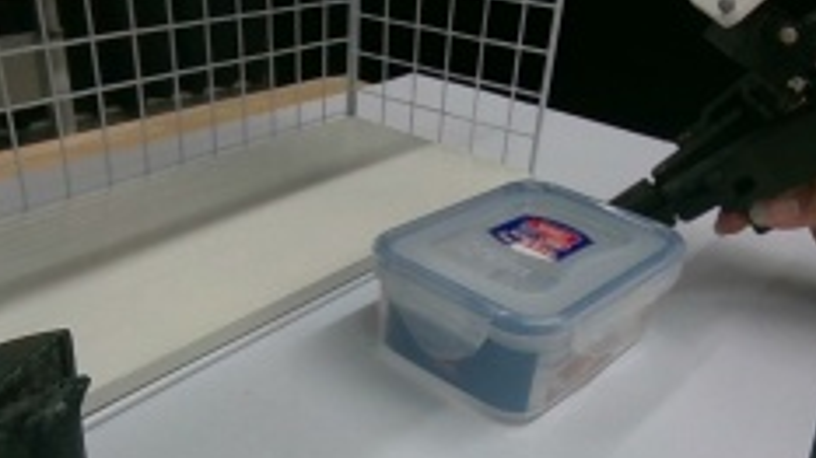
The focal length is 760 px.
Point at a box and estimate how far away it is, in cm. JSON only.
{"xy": [527, 277], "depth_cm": 29.5}
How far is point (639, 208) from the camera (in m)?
0.37
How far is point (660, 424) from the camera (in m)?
0.31
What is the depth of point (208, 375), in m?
0.31
